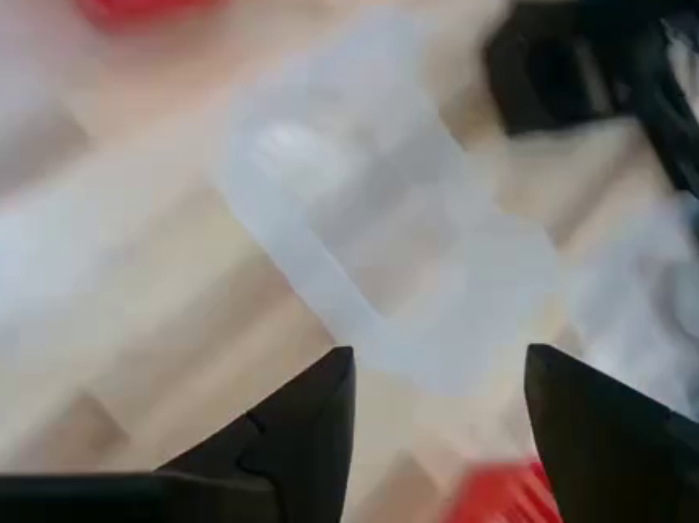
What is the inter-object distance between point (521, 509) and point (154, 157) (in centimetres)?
35.9

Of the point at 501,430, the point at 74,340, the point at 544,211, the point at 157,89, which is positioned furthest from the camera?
the point at 544,211

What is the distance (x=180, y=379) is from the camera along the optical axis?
0.304 m

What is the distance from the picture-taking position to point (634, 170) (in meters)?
0.548

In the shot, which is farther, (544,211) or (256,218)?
(544,211)

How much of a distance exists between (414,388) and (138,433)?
18.2cm

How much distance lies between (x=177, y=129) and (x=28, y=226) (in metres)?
0.095

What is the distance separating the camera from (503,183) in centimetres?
44.6

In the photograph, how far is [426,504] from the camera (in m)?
0.366

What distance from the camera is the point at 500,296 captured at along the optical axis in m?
0.426

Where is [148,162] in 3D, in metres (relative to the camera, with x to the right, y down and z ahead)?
(-0.113, -0.056, 0.312)

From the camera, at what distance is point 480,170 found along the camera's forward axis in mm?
435

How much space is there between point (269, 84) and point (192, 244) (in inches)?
4.69

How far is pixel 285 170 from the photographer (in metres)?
0.352

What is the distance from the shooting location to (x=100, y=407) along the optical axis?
0.932 feet

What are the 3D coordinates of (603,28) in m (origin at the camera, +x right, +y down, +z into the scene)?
(0.248, -0.228, 0.503)

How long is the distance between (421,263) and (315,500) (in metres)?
0.327

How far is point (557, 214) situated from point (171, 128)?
1.102ft

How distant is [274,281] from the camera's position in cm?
33.7

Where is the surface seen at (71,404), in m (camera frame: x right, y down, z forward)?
(-0.141, 0.073, 0.278)

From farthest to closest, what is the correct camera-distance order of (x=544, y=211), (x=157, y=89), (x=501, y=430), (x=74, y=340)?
(x=544, y=211) > (x=501, y=430) > (x=157, y=89) > (x=74, y=340)

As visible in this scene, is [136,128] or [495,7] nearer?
[136,128]

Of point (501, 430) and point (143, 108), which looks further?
point (501, 430)
